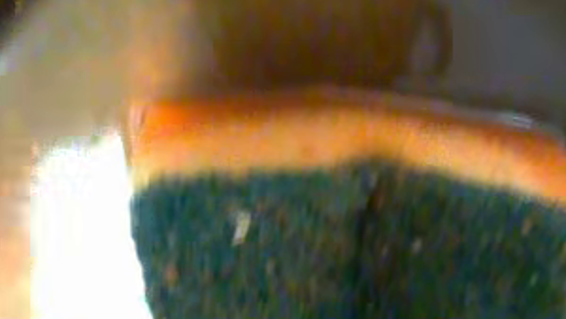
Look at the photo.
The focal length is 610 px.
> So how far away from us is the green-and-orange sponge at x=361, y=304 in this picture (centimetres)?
6.6 cm.
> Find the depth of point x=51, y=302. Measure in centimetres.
10.0 cm.
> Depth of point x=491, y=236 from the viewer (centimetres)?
6.1 cm.
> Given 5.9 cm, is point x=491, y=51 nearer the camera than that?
No.
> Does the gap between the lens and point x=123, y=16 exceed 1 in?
Yes.
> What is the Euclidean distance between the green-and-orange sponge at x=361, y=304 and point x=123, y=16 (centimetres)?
5.1 cm.
